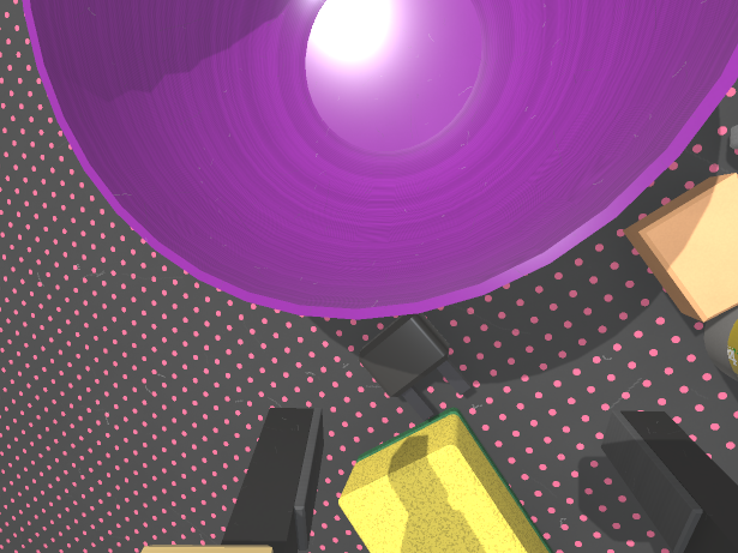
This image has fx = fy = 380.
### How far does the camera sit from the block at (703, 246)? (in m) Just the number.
0.138

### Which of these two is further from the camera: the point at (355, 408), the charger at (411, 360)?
point at (355, 408)

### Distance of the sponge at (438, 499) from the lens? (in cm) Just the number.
15.9

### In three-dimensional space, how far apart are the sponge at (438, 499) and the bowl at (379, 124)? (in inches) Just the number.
6.5

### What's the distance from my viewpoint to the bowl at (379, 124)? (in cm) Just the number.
17.4

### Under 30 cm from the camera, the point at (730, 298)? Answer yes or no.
Yes.

